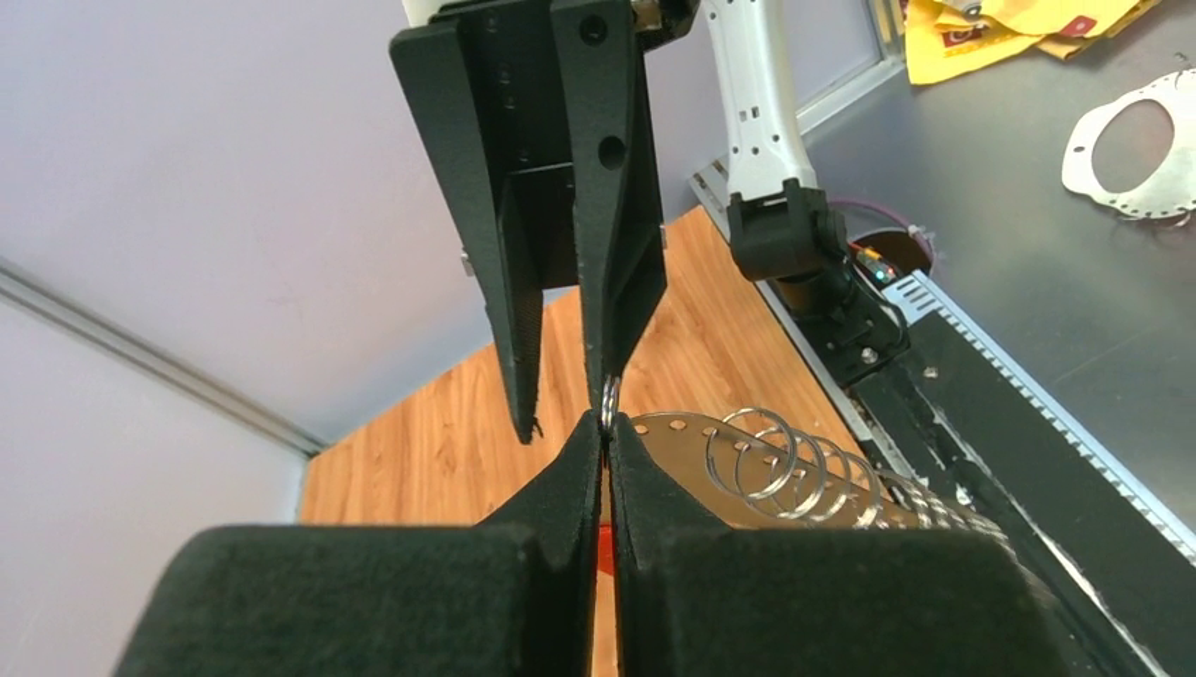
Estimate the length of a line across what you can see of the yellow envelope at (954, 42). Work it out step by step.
Actual size: about 13.5 cm
Endpoints: (906, 42), (1035, 42)
Apparent size = 1035 - 906 = 129 px
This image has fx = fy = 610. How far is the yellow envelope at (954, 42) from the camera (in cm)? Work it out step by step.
Depth = focal length * actual size / apparent size = 610 * 13.5 / 129 = 63.8 cm
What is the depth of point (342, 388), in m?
0.937
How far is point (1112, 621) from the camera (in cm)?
35.0
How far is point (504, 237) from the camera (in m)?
0.181
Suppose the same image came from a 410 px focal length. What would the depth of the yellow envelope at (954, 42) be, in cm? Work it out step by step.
Depth = focal length * actual size / apparent size = 410 * 13.5 / 129 = 42.9 cm
